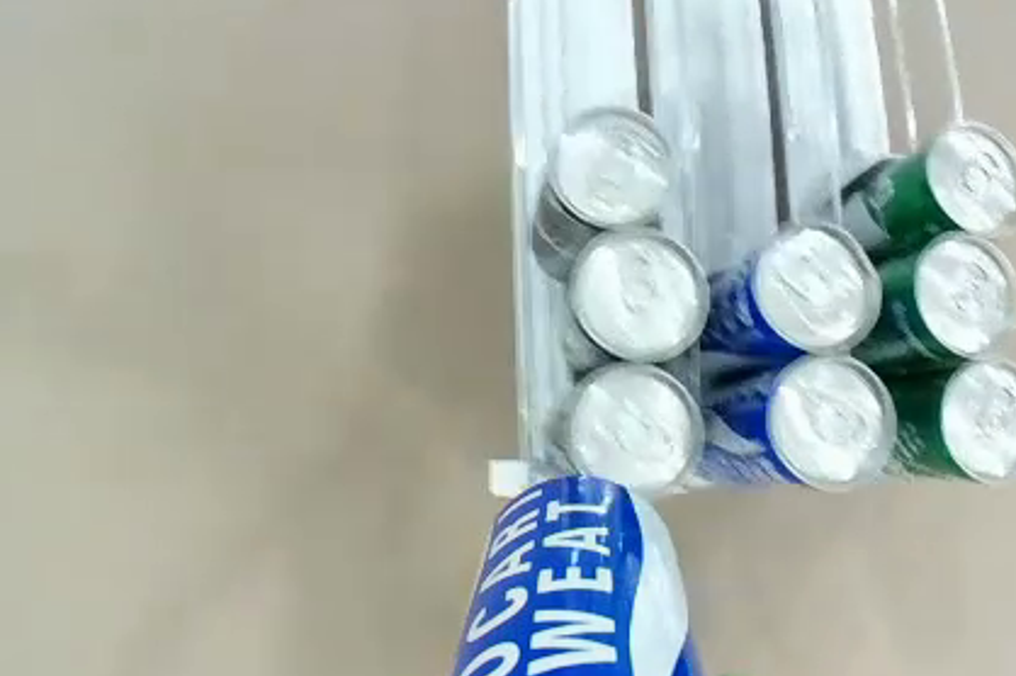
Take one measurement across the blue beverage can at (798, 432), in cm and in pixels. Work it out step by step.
True size: about 4.7 cm
Opposite edges: (795, 482), (803, 359)
Size in pixels = sqrt((803 - 795)^2 + (482 - 359)^2) = 123 px
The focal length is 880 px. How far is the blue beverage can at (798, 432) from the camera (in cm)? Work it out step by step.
Depth = focal length * true size / size in pixels = 880 * 4.7 / 123 = 33.6 cm
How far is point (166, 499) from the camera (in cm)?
43.0
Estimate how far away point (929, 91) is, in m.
0.481
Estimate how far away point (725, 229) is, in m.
0.457
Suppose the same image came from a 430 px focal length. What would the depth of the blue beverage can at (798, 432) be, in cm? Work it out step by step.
Depth = focal length * true size / size in pixels = 430 * 4.7 / 123 = 16.4 cm
